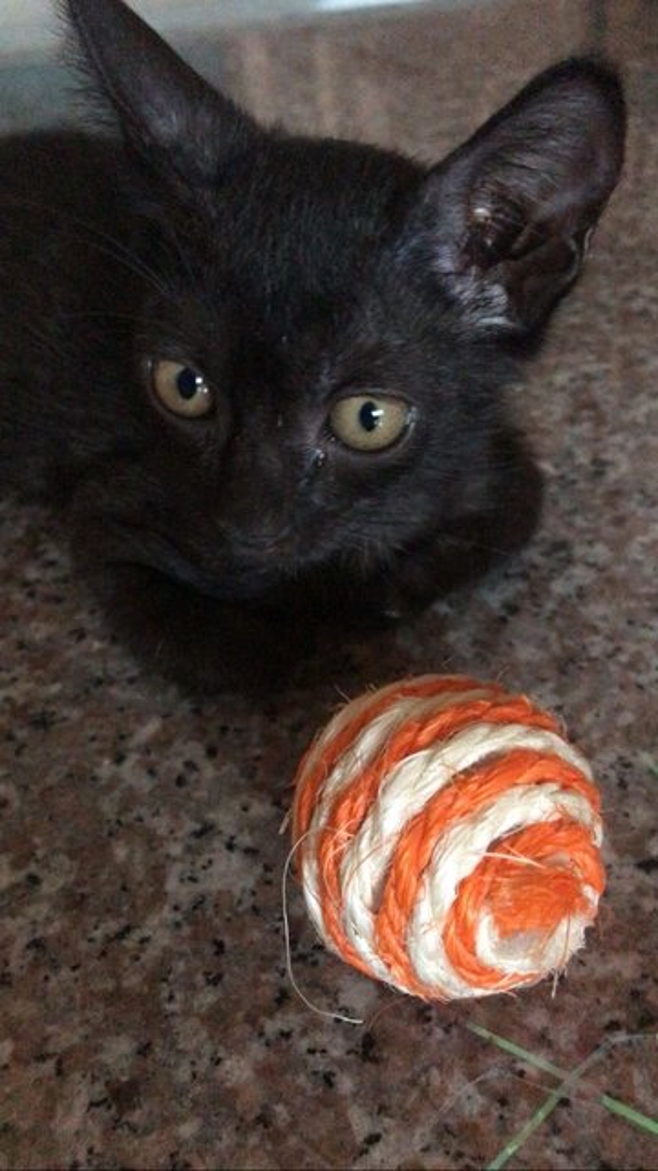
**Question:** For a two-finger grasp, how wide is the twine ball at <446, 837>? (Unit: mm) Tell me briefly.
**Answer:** About 52 millimeters across.

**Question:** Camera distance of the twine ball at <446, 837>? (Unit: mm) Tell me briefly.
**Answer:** Close to 281 millimeters.

